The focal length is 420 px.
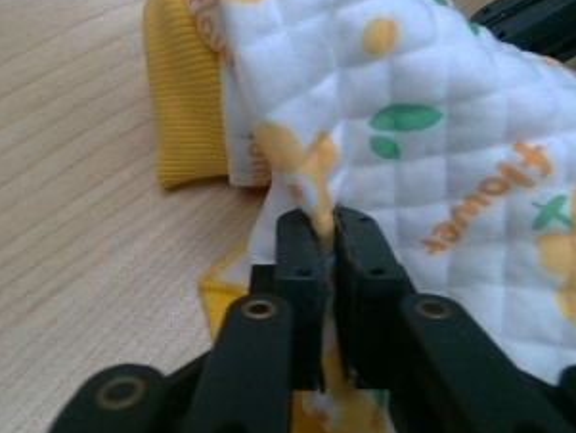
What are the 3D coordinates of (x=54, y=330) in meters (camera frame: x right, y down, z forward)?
(-0.059, 0.029, 0.103)

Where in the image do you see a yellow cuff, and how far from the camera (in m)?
[182, 96], 0.111 m

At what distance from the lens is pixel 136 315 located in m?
0.108

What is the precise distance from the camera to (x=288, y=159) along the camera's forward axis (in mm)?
85

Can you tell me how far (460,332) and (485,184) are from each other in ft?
0.138

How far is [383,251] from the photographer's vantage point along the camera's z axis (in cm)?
7.7

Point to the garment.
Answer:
[465,154]

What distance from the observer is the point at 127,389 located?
54mm

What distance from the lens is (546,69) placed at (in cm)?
8.2

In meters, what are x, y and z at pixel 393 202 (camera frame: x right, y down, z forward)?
(0.023, -0.003, 0.090)

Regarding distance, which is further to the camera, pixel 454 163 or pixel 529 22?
pixel 529 22

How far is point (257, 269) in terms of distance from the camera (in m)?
0.083

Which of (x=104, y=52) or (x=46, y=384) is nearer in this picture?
(x=46, y=384)

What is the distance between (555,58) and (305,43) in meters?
0.110

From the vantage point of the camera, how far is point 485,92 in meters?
0.087

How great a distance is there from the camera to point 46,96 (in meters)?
0.132

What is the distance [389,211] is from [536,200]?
0.031 metres

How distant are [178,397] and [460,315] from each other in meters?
0.043

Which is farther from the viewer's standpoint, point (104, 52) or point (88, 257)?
point (104, 52)
